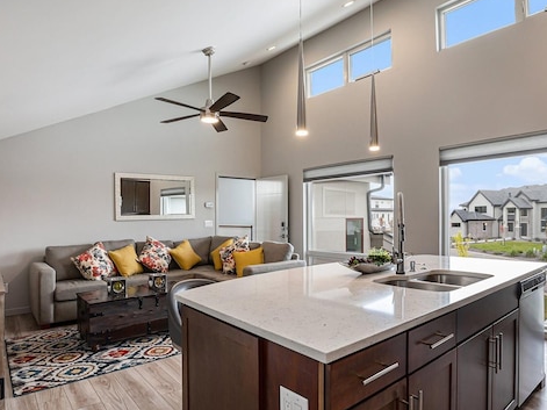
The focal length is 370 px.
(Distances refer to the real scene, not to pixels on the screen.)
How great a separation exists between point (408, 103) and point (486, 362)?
3.65 metres

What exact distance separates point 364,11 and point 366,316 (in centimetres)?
513

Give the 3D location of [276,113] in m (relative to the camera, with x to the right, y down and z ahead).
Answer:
(0.06, -1.67, 6.82)

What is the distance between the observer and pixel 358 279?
2248 mm

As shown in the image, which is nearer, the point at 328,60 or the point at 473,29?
the point at 473,29

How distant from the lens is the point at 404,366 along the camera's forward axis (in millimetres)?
1351

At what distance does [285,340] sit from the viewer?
1.20 metres

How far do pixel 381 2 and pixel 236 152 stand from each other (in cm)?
331

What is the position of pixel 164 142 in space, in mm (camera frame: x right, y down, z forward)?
(-1779, -1018, 6094)

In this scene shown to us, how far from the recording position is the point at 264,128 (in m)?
7.13

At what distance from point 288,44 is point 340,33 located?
0.90 meters

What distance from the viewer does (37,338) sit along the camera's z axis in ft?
12.6

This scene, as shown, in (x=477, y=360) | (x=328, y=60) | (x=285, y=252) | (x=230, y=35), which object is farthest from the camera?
(x=328, y=60)

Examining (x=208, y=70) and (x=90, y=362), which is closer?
(x=90, y=362)

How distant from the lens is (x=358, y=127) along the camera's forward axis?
5421 millimetres

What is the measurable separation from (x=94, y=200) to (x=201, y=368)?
450 cm

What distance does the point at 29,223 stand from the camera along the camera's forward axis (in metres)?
4.95

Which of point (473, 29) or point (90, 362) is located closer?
point (90, 362)

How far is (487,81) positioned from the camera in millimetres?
4103

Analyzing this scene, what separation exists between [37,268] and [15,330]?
2.29 feet

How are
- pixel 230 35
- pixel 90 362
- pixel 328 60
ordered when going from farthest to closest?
pixel 328 60, pixel 230 35, pixel 90 362

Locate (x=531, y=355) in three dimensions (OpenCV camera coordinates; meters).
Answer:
(1.69, 0.99, 2.42)

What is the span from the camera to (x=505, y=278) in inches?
86.2
